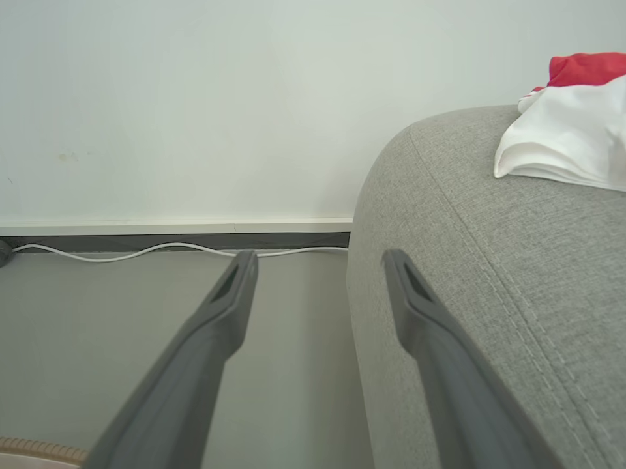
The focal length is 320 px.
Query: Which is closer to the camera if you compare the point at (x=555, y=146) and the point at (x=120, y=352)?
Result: point at (x=555, y=146)
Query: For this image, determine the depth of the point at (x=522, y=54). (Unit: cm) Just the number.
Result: 38.2
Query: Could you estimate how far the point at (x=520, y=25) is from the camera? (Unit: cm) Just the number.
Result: 36.3
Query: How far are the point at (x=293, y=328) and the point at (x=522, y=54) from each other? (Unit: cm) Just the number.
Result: 45.5
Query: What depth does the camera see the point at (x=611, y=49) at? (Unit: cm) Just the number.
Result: 37.8
